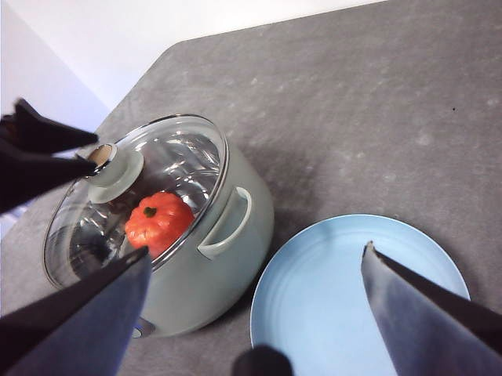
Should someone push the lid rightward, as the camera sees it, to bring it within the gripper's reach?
yes

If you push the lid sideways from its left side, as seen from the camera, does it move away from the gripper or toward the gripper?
toward the gripper

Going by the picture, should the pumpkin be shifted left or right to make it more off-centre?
left

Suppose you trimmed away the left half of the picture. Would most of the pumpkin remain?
no

